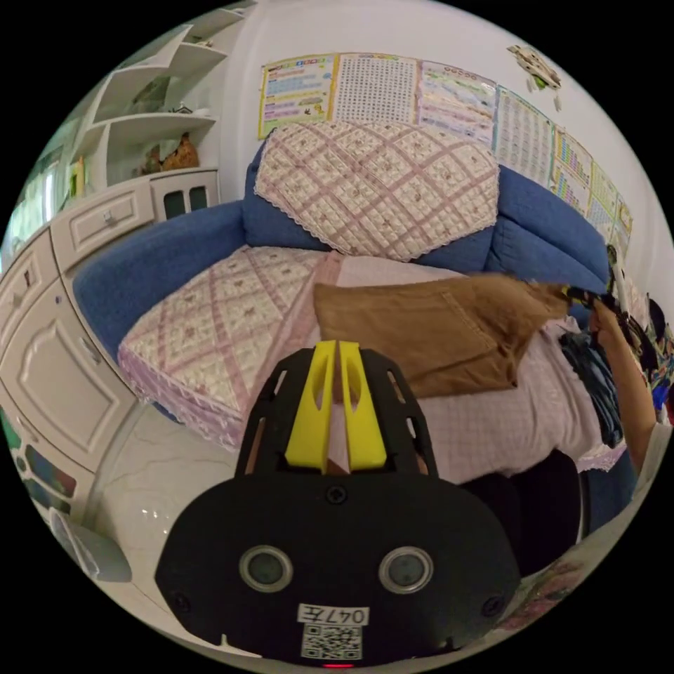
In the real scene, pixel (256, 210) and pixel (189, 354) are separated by 94.1 cm, point to point.
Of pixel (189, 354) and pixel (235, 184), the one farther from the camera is pixel (235, 184).
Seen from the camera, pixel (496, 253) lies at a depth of 87.7 cm.
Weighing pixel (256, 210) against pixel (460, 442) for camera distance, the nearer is pixel (460, 442).
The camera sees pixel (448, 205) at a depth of 77.7 cm.
